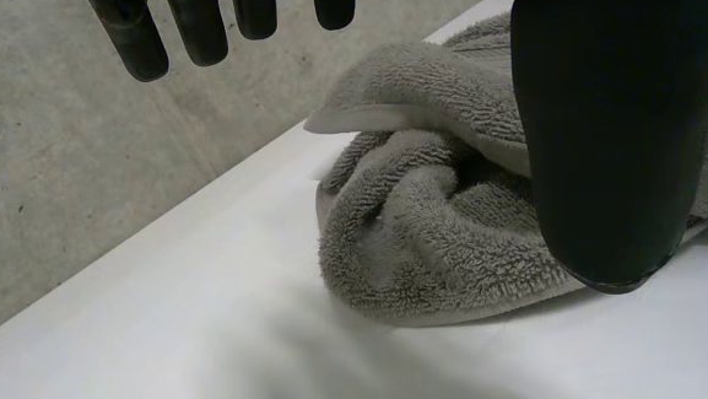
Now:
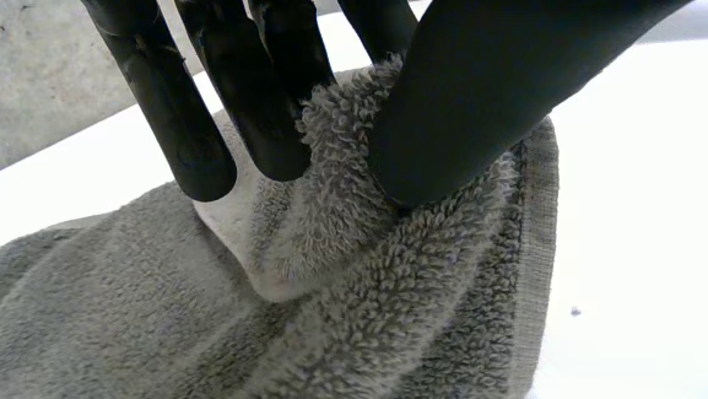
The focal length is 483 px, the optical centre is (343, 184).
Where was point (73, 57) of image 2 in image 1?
[271, 65]
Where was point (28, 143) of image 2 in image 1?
[241, 149]
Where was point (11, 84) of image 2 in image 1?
[225, 96]
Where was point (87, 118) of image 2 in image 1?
[286, 122]
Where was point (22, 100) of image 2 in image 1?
[234, 110]
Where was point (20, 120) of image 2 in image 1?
[233, 129]
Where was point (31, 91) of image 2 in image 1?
[240, 101]
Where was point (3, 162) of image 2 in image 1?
[223, 167]
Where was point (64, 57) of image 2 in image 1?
[264, 66]
